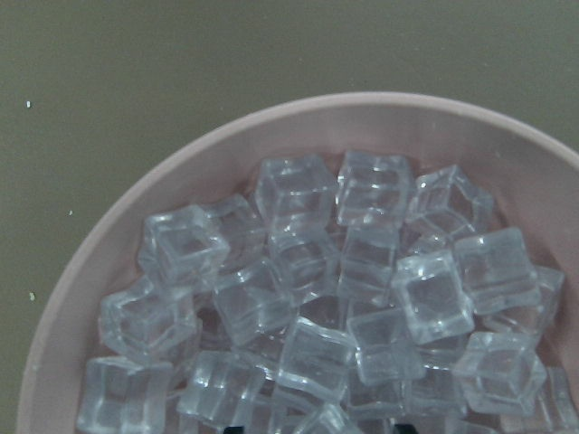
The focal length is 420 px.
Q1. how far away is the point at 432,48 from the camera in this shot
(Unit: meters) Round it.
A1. ~0.22 meters

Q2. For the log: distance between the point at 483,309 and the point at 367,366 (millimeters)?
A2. ~46 millimeters

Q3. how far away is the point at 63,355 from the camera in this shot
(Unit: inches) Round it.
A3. ~5 inches

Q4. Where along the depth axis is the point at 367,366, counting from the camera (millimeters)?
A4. ~151 millimeters

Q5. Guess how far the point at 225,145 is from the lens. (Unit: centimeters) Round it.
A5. ~12 centimeters

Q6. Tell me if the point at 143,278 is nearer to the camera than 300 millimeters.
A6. yep

